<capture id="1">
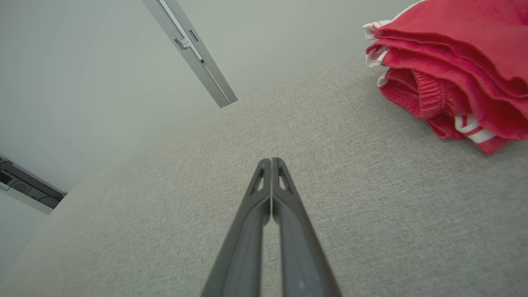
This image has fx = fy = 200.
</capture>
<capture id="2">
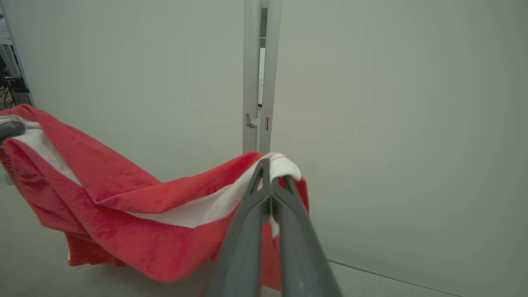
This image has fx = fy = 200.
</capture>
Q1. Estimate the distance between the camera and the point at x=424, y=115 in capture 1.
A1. 16.5 centimetres

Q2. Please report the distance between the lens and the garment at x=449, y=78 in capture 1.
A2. 13.9 centimetres

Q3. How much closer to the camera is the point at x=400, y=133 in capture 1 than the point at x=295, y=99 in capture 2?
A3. 29.1 centimetres

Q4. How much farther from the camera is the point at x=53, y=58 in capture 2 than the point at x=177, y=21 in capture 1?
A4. 9.4 centimetres

